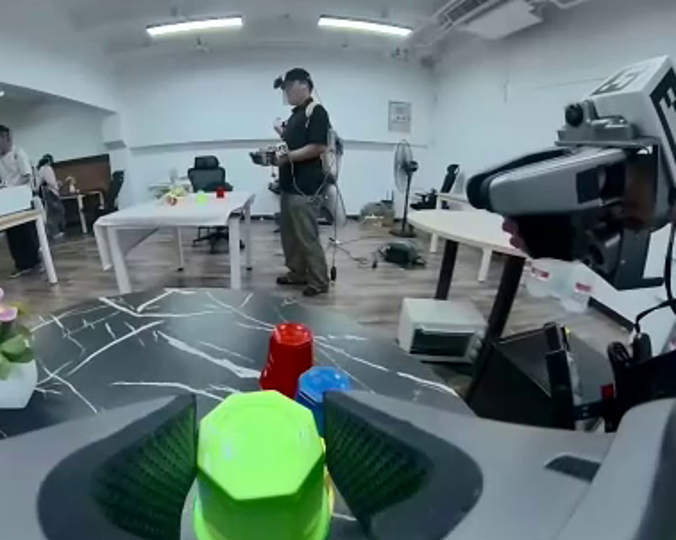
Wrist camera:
> Locate an upturned green cup with one point. Answer "not visible" if you can't see it.
<260, 460>
> dist the surface at <414, 113> to the surface at <388, 36>? [m] Round it.
About 1.3m
